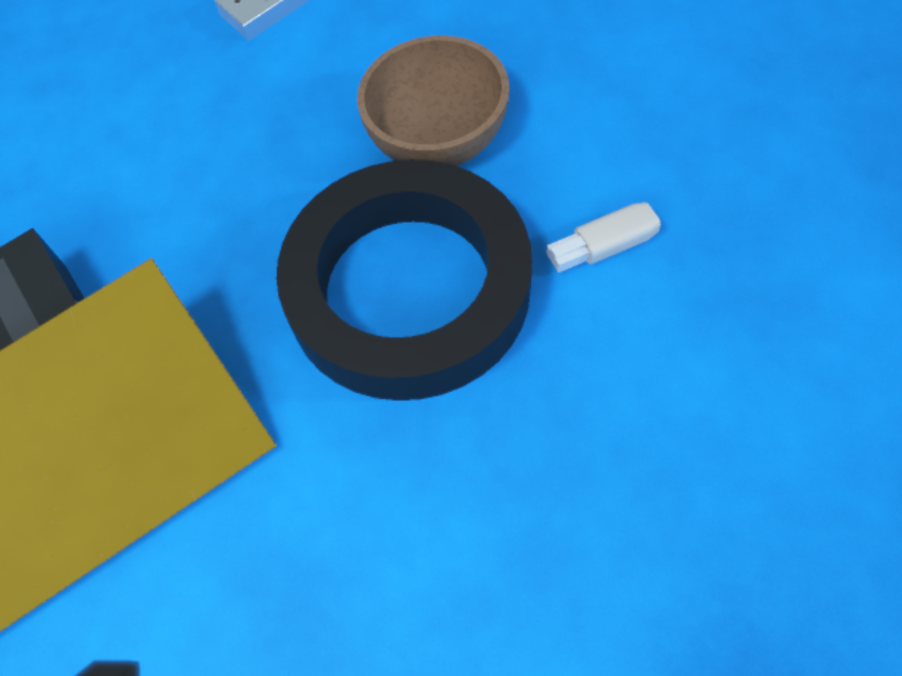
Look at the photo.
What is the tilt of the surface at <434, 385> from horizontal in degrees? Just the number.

90

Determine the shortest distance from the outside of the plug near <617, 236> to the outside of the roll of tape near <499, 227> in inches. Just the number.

0.4

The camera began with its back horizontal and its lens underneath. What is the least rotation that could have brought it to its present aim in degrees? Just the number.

28

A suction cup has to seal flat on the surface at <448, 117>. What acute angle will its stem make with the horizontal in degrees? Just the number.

90

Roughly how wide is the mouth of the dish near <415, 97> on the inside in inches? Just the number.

2.6

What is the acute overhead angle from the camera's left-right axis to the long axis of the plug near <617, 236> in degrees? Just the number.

24

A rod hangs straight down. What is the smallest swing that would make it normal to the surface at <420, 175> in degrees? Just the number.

0

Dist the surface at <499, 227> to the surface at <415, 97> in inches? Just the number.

4.2

